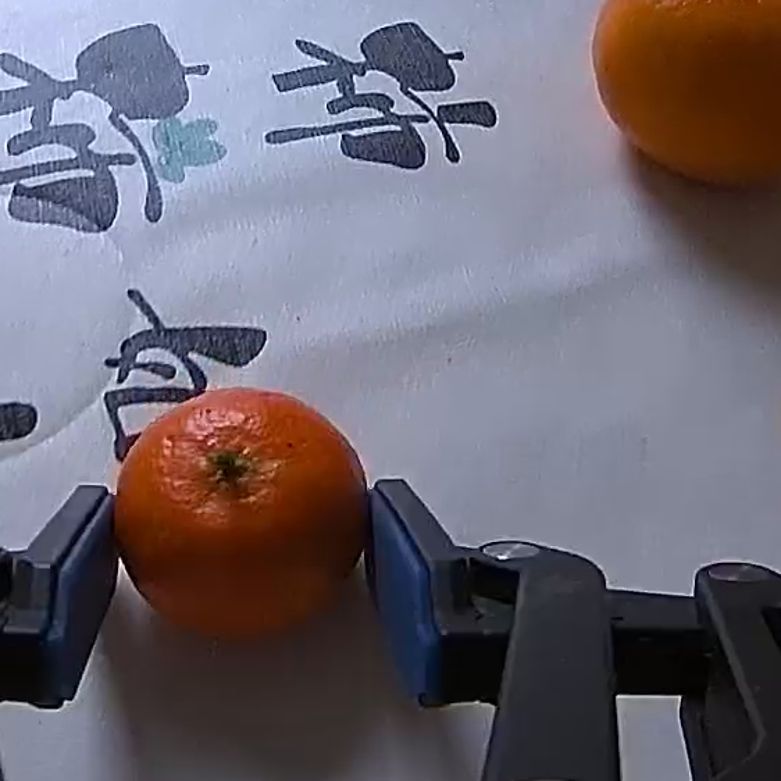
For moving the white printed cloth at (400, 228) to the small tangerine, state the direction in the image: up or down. Down
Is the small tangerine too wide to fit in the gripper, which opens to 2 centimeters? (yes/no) Yes
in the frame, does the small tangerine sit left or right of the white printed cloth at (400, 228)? Left
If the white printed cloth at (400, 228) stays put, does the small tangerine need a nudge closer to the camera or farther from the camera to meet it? Farther
